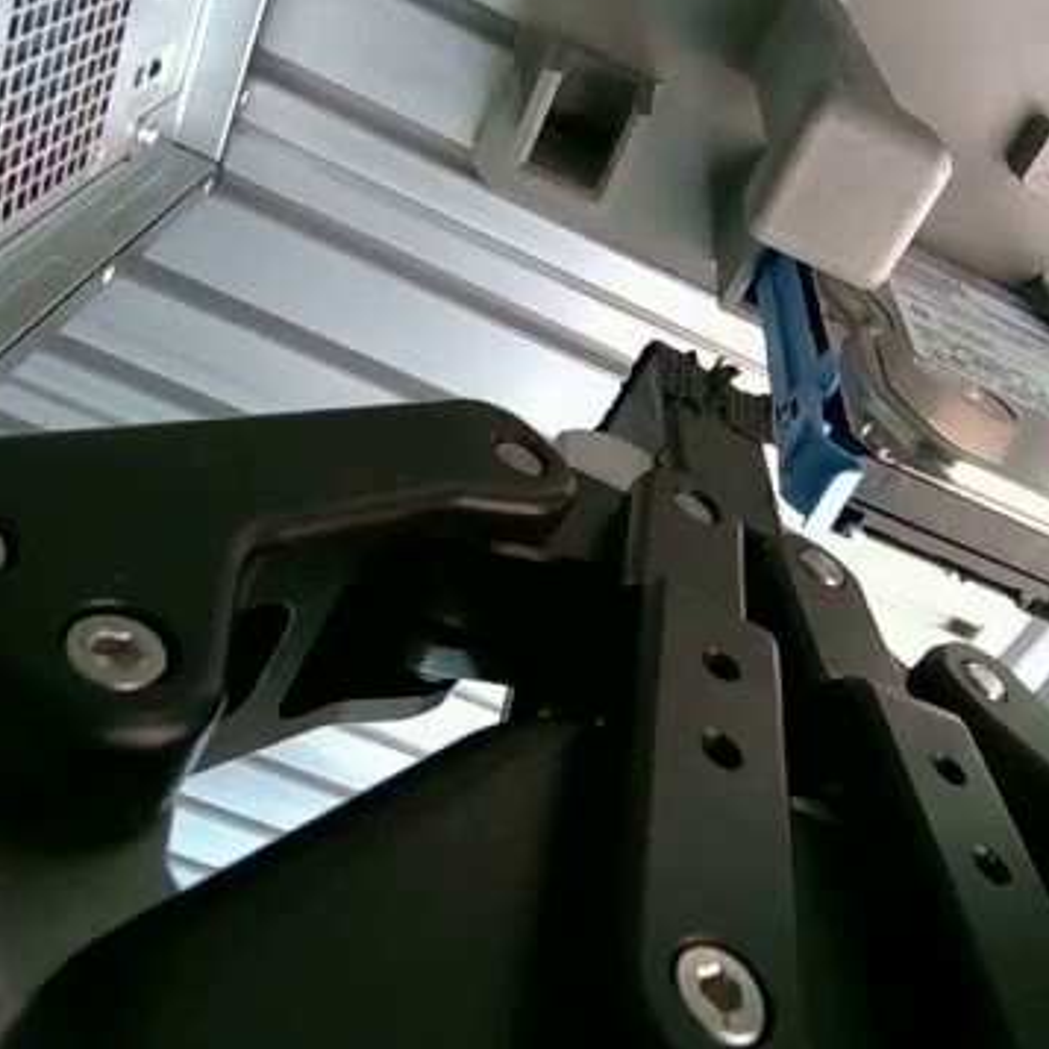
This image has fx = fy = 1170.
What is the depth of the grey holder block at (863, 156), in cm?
20.9
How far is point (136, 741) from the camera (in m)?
0.068
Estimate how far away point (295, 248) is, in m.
0.367
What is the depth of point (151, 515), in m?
0.082
